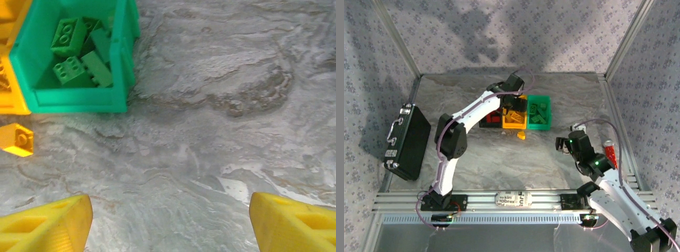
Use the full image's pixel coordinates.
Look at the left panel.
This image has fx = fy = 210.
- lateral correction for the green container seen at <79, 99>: Left
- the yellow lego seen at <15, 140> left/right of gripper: Left
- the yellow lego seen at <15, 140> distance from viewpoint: 23 cm
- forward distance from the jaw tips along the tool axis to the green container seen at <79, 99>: 16 cm
